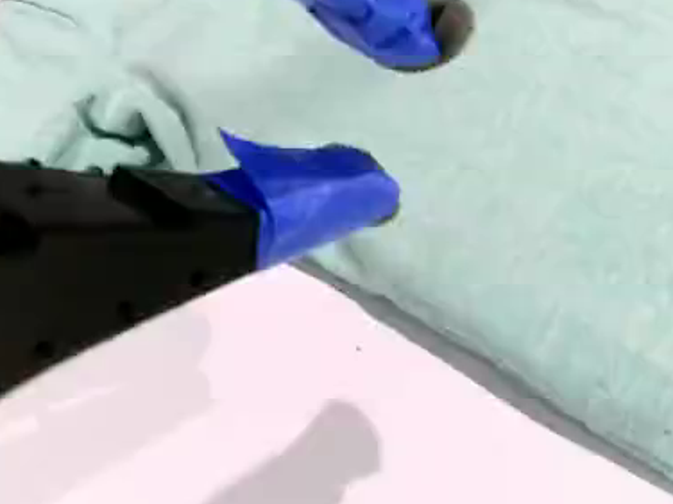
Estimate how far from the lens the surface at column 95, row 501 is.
122 mm
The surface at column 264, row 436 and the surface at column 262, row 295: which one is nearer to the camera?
the surface at column 264, row 436
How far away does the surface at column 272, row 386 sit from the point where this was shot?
130 mm
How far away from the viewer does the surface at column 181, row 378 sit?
134 mm
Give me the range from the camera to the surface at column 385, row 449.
118 mm
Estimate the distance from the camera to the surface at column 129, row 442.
127 mm
